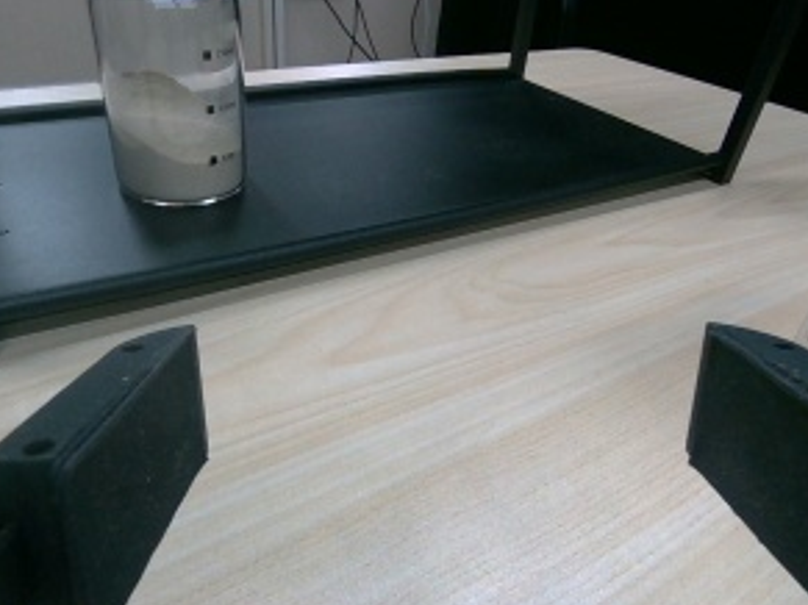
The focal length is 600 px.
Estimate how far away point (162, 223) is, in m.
0.250
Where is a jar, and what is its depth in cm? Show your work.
Position in the image: (165, 18)
Edges: (103, 94), (241, 84)
Size in the image = √((241 − 103)² + (94 − 84)²) = 138 px
Physical size ≈ 5.4 cm
Depth = focal length × physical size ÷ size in the image = 600 × 5.4 ÷ 138 = 23.5 cm
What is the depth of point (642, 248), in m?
0.287
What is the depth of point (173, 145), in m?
0.245
